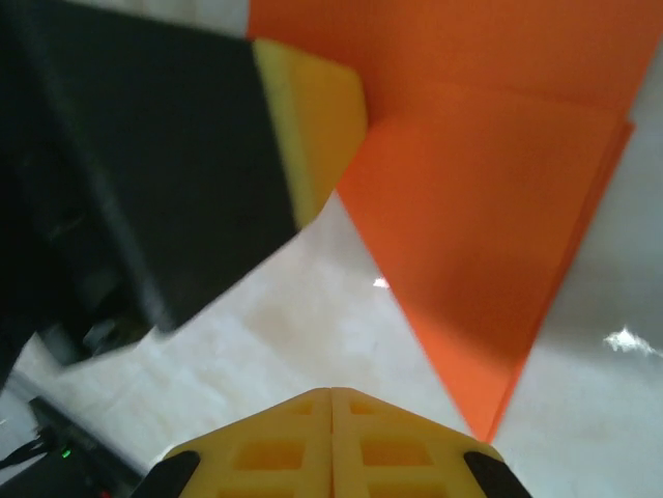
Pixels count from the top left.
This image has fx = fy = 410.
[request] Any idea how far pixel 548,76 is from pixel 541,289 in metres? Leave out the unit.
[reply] 0.046
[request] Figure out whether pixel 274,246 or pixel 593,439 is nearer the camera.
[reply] pixel 274,246
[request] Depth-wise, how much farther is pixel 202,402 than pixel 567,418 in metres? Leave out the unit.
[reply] 0.109
